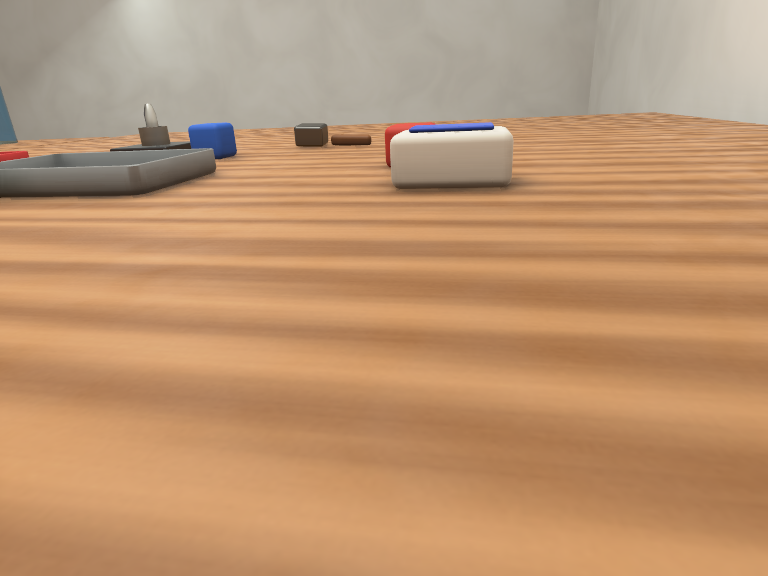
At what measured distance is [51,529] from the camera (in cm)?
9.2

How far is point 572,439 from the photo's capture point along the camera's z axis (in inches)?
4.29

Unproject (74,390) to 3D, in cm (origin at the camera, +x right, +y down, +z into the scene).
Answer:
(-8.9, 2.9, 13.8)

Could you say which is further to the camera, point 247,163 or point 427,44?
point 427,44

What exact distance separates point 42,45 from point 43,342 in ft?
13.99

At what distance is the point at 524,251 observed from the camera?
0.24 metres

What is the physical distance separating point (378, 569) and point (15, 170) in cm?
53.4

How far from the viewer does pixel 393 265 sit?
0.746 feet

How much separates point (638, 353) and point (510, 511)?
0.250ft

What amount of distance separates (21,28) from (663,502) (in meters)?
4.53

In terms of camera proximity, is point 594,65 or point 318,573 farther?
point 594,65

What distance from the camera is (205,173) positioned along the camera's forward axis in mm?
547

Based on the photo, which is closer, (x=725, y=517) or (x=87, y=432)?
(x=725, y=517)

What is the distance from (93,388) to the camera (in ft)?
0.46

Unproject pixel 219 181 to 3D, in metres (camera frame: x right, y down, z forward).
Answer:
(-0.173, -0.112, 0.507)

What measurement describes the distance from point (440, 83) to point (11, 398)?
317.0 centimetres

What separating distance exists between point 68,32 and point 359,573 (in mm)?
4257

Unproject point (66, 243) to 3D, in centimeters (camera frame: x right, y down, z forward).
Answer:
(-19.5, -2.7, 29.6)

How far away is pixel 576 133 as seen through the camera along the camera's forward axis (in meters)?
0.83

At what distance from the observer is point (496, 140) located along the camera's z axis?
1.243 feet

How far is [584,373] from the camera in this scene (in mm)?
134

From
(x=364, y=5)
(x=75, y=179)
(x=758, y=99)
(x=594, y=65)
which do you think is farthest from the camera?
(x=364, y=5)

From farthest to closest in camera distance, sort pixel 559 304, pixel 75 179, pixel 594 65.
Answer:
pixel 594 65
pixel 75 179
pixel 559 304
